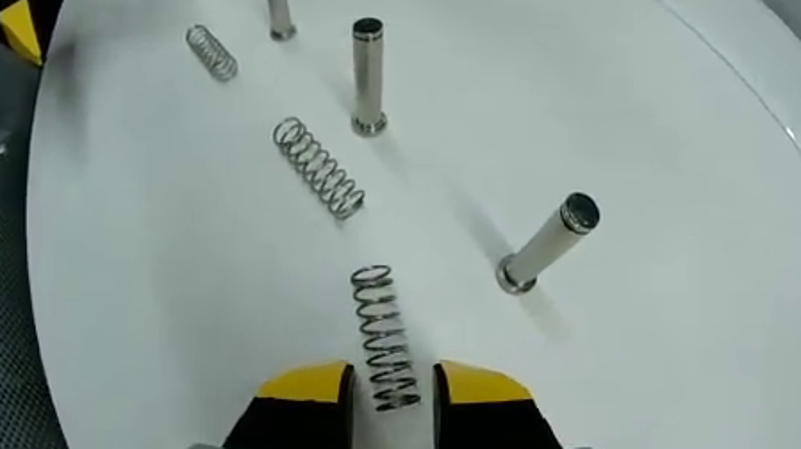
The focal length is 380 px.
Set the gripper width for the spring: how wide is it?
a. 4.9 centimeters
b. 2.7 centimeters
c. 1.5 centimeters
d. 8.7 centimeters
c.
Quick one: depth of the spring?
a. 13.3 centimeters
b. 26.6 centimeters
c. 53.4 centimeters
a.
